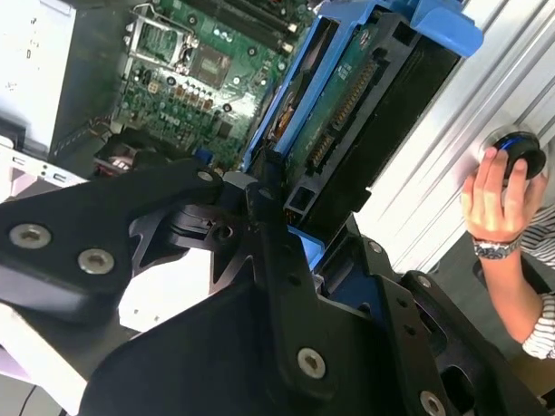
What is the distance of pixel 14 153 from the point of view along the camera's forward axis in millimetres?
326

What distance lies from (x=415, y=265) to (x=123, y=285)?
1.982 ft

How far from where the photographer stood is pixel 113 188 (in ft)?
0.28

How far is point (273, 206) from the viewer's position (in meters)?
0.11

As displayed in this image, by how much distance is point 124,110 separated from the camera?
45.8 cm

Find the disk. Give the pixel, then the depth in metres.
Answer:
[347, 110], 0.113 metres

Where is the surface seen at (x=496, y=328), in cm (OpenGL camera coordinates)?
(120.4, -66.3, -195.9)

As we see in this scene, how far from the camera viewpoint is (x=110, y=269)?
0.218ft

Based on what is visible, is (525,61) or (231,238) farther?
(525,61)

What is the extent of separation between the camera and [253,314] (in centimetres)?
7.7

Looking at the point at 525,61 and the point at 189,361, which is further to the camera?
the point at 525,61

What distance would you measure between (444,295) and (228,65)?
0.39 meters

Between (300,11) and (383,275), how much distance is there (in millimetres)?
370

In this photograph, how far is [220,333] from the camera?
0.07 metres

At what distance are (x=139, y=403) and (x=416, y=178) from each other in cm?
52.6

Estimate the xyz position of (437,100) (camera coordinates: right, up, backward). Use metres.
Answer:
(0.209, 0.141, -0.466)

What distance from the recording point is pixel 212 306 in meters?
0.07

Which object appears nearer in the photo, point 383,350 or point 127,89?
point 383,350
